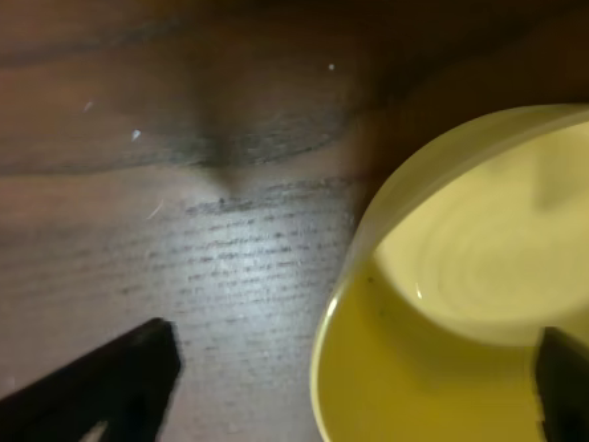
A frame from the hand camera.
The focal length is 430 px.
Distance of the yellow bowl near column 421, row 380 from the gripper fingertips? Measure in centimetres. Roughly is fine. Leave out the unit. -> 5
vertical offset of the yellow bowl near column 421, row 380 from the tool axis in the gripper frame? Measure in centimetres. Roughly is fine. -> down: 4
